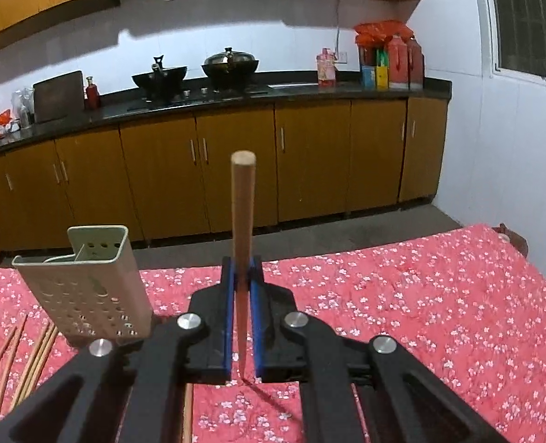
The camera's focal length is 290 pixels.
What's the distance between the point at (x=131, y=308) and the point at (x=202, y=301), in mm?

Close to 215 millimetres.

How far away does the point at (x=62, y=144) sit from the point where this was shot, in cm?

Approximately 110.4 centimetres.

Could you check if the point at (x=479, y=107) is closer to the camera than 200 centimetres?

Yes

